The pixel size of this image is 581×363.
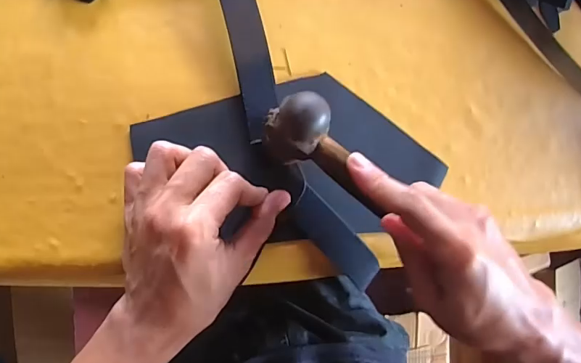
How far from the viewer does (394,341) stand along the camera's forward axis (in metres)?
0.487

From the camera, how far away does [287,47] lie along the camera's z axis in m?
0.315

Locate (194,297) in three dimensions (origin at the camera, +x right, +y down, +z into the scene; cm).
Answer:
(-5.4, 6.6, 24.5)

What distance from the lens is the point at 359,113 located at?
32.1cm

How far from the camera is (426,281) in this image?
0.241 meters

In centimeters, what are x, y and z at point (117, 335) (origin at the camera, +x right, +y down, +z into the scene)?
(-10.6, 9.7, 25.4)

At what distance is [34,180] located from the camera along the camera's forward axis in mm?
278

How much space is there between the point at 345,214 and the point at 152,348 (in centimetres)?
15.7

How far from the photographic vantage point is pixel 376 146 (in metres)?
0.321

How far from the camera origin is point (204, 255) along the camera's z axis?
0.788 feet

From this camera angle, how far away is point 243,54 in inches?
11.72

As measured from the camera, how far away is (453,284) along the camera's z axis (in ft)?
0.737

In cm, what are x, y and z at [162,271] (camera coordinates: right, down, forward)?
(-7.1, 5.1, 24.1)

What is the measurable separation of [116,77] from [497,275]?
275 millimetres
